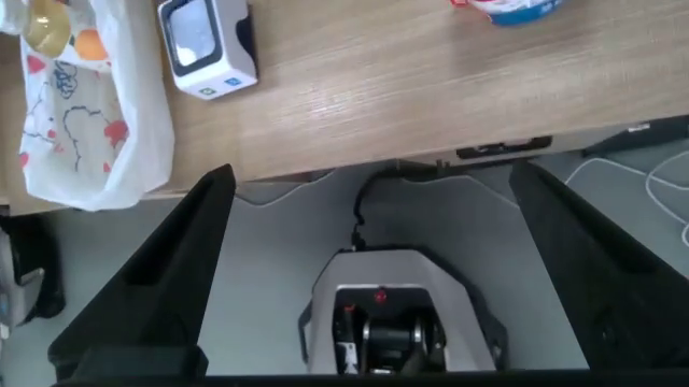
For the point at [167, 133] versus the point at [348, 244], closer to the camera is the point at [167, 133].
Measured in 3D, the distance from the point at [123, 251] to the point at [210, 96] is 1427 millimetres.
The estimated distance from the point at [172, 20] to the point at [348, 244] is 756 millimetres.
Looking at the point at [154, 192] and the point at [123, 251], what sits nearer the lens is the point at [154, 192].
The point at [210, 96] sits 408 millimetres from the camera.
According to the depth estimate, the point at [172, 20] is 396 millimetres from the camera.
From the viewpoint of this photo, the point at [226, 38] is 364 millimetres away.
